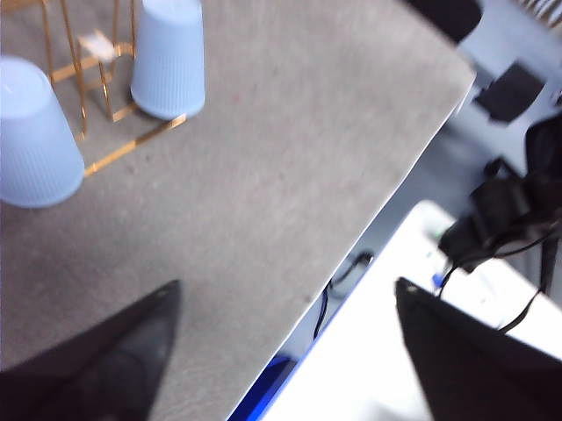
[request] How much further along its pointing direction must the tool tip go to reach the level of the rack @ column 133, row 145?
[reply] roughly 0.356 meters
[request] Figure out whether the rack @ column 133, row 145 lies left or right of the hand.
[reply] left
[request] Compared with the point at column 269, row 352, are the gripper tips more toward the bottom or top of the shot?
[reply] top
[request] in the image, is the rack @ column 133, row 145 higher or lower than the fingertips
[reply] higher
